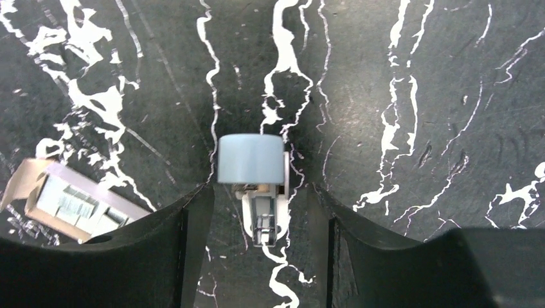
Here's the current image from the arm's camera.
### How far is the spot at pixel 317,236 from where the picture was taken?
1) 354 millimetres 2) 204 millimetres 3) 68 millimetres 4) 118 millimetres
4

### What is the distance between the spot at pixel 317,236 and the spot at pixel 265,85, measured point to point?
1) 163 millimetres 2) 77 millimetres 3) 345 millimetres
2

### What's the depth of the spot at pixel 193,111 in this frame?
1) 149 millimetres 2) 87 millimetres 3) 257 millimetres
1

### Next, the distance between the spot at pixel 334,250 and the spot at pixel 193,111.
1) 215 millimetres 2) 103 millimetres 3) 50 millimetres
2

